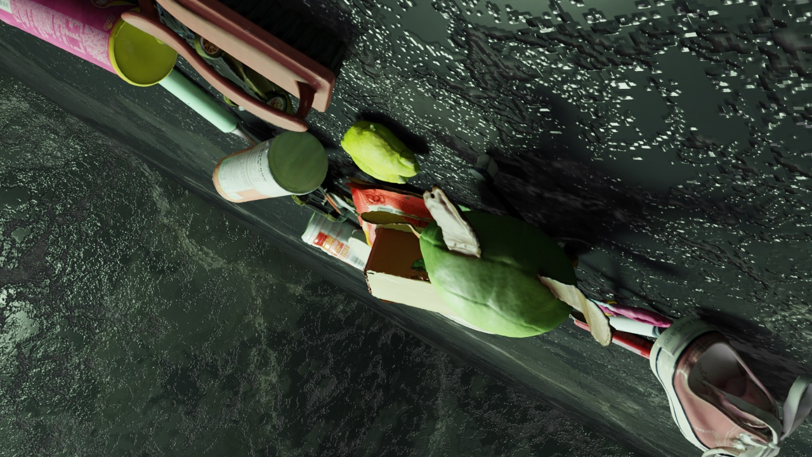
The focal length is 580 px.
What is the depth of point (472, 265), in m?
0.42
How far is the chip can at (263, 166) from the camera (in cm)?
71.9
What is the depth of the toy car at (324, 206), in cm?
81.9
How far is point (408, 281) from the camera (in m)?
0.84
